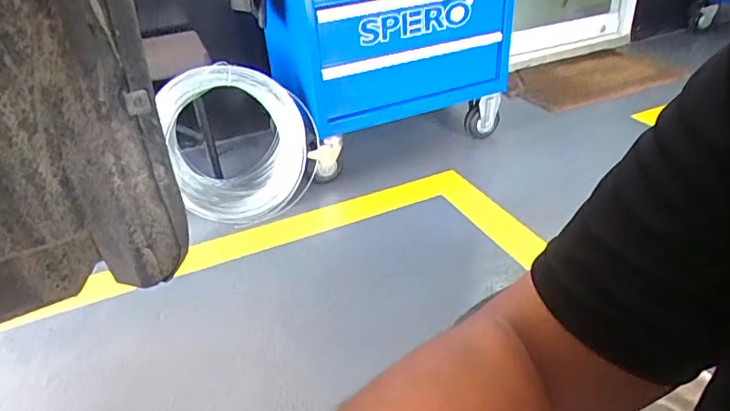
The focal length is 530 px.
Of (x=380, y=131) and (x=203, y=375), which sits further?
(x=380, y=131)

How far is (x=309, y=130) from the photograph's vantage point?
1531mm

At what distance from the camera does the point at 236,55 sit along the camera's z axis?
182.1 cm

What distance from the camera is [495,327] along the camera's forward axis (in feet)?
1.054

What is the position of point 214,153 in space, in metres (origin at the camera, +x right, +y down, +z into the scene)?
(-0.490, -0.170, 1.713)

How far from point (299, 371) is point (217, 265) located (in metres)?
0.409

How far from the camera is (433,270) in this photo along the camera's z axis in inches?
50.07

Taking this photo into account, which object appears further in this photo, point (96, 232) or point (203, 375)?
point (203, 375)

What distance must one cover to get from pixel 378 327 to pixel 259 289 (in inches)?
12.05

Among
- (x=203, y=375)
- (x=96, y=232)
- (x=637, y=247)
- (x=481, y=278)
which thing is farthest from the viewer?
(x=481, y=278)

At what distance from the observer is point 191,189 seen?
1574 mm

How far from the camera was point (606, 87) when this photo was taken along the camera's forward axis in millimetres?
1950

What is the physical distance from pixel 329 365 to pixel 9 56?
0.890 m

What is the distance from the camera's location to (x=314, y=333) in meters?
1.214

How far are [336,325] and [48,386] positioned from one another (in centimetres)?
58.9

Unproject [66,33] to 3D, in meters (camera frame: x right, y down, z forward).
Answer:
(-0.235, -0.136, 0.415)

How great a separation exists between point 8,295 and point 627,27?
2.374 meters

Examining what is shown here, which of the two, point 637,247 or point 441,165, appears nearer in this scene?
point 637,247

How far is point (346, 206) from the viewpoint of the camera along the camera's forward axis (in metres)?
1.467

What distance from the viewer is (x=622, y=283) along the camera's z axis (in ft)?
0.917

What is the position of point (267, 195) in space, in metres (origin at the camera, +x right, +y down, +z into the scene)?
(-0.301, -0.032, 1.620)

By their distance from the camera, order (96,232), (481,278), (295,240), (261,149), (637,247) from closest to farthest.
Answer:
(637,247)
(96,232)
(481,278)
(295,240)
(261,149)

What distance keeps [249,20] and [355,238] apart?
27.78 inches
